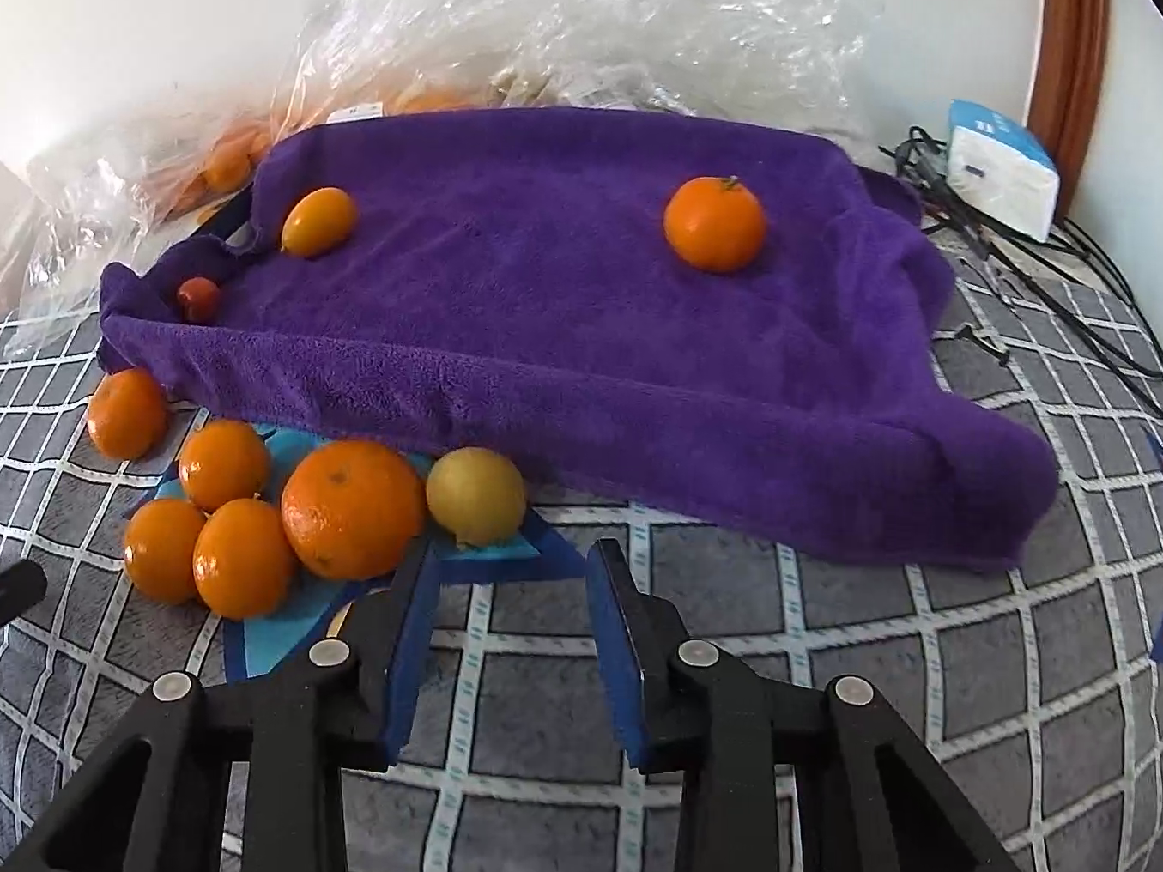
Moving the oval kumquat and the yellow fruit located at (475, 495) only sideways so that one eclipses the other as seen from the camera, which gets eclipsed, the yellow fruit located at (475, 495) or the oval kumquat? the oval kumquat
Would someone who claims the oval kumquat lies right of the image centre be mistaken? yes
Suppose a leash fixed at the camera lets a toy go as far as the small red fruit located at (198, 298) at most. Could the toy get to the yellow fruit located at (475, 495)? yes
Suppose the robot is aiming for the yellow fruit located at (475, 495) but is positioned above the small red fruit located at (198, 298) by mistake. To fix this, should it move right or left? right
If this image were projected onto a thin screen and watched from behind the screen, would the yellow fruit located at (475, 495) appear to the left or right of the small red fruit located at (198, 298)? left
